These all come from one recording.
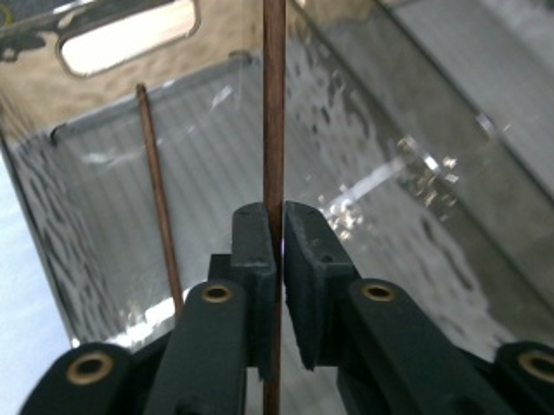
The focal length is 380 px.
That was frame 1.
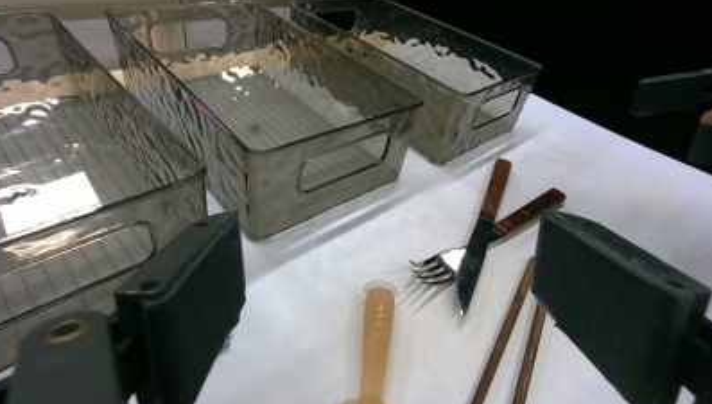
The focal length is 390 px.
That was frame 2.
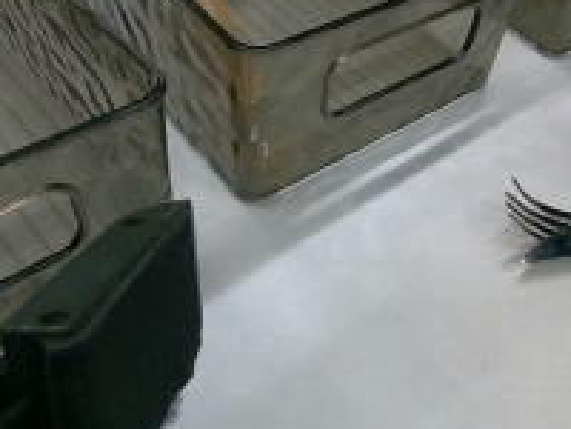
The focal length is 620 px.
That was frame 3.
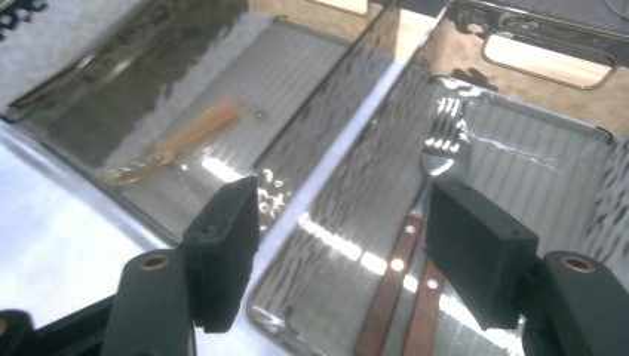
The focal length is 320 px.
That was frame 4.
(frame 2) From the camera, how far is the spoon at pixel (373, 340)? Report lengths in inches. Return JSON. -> {"estimate_in": 8.4}
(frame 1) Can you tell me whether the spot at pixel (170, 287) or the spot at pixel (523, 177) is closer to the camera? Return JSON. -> {"estimate": "spot at pixel (523, 177)"}
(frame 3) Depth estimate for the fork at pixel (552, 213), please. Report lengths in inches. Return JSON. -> {"estimate_in": 10.0}
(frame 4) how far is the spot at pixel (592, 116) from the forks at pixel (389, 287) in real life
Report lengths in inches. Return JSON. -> {"estimate_in": 8.3}
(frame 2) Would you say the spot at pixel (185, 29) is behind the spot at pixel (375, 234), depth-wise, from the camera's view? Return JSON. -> {"estimate": true}
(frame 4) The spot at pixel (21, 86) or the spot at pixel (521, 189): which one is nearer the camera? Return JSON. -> {"estimate": "spot at pixel (521, 189)"}
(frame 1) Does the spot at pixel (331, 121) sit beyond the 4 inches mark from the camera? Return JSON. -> {"estimate": true}
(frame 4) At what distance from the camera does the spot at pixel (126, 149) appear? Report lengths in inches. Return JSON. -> {"estimate_in": 11.1}
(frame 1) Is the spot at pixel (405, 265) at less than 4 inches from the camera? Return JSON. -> {"estimate": false}
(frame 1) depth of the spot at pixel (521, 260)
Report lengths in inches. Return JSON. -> {"estimate_in": 7.2}
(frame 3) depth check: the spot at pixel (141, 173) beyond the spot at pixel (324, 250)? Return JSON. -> {"estimate": false}
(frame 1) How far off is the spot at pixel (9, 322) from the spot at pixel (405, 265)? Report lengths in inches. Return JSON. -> {"estimate_in": 8.5}
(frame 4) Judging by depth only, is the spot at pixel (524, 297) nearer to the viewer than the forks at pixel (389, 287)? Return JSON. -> {"estimate": true}
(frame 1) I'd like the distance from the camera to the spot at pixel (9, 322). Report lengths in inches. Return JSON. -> {"estimate_in": 7.4}
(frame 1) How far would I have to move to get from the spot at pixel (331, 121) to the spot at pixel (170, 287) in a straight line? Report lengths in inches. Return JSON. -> {"estimate_in": 5.0}
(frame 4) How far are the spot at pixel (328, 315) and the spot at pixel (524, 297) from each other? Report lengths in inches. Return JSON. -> {"estimate_in": 6.5}
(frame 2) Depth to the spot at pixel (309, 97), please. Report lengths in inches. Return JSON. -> {"estimate_in": 16.5}
